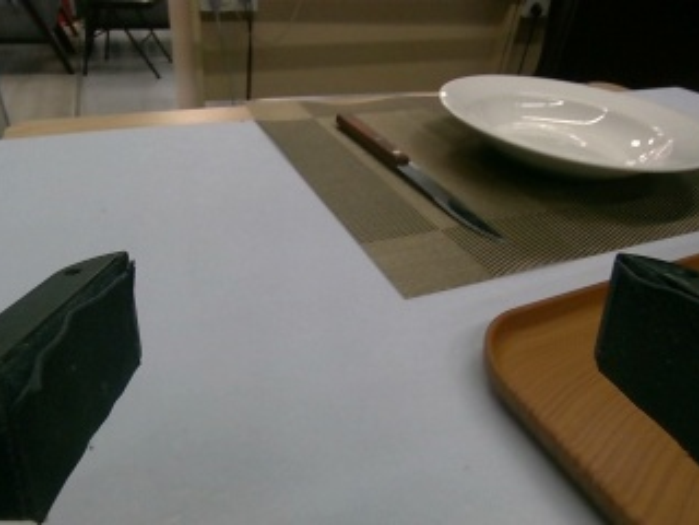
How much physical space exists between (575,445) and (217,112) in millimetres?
416

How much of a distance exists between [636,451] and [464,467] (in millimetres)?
64

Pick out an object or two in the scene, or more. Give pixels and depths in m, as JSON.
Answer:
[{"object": "mat", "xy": [553, 217], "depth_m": 0.326}]

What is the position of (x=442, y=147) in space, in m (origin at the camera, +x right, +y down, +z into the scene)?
(0.078, -0.097, 0.409)

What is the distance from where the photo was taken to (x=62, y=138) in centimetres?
35.0

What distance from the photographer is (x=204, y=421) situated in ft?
0.561

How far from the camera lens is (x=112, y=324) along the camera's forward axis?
0.261 ft

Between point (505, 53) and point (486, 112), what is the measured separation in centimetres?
172.5

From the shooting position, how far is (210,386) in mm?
184

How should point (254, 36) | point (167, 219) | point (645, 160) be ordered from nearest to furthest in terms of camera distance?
point (167, 219) < point (645, 160) < point (254, 36)

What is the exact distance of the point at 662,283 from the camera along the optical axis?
0.082 metres

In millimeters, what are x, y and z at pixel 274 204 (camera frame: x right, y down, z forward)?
(-49, -37, 301)

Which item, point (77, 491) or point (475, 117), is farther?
point (475, 117)

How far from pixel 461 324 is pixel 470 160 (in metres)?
0.202

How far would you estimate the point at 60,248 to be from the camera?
0.243 metres

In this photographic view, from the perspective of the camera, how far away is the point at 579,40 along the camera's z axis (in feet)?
4.937

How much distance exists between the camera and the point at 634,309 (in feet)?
0.284

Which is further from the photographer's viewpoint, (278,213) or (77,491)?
(278,213)
